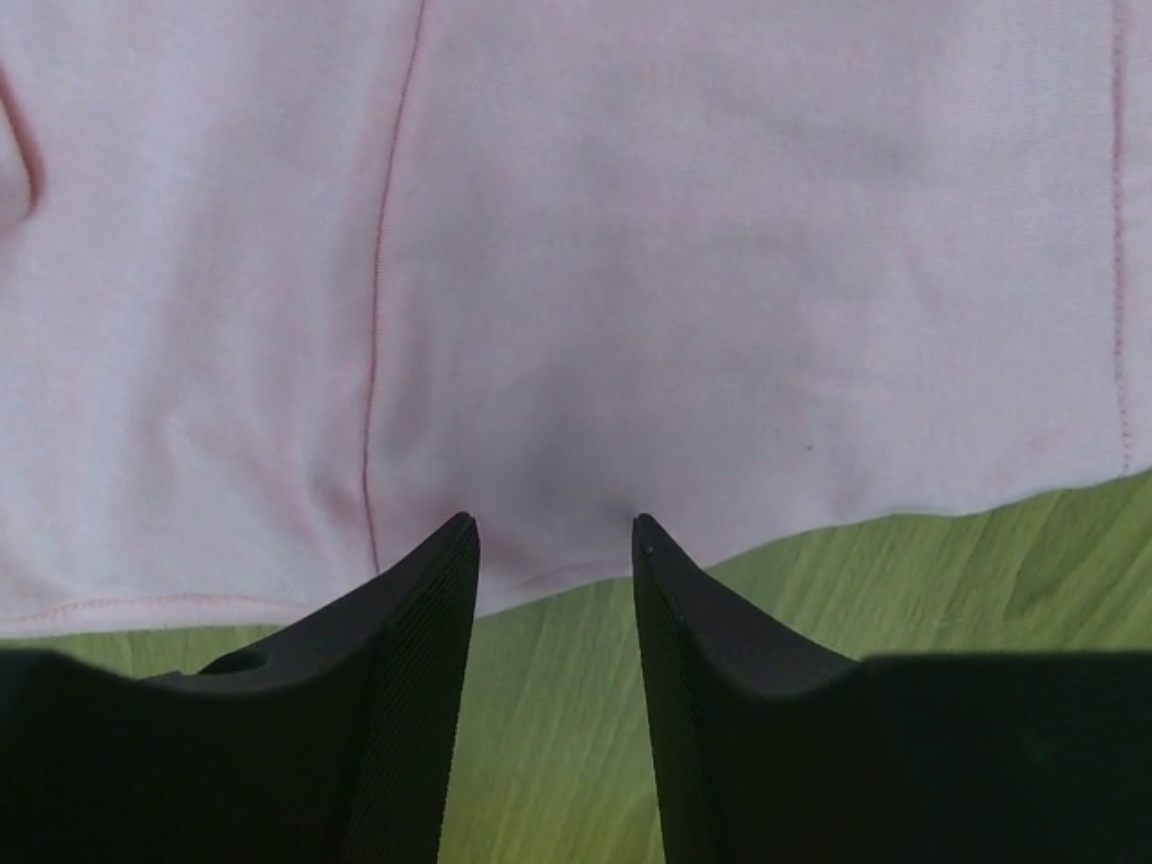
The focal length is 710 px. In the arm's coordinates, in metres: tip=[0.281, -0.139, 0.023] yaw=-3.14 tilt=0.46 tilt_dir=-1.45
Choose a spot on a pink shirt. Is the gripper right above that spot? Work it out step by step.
Pink shirt: pixel (720, 270)
Where the gripper would land: (558, 492)
Error right in the picture ≈ 0.033 m
Error up in the picture ≈ 0.050 m
Picture right, in the arm's axes = (cos(yaw), sin(yaw)) = (cos(-3.14), sin(-3.14)) = (-1.000, -0.002)
Picture up, in the arm's axes = (-sin(yaw), cos(yaw)) = (0.002, -1.000)
Move = error right × picture right + error up × picture up = 0.033 × (-1.000, -0.002) + 0.050 × (0.002, -1.000) = (-0.033, -0.050) m
Target = tip + move = (0.281, -0.139) + (-0.033, -0.050) = (0.248, -0.189) m
Distance to move = √((-0.033)² + (-0.050)²) = 0.060 m
Lined up (within 0.02 m)? 0.060 ≥ 0.02, so no
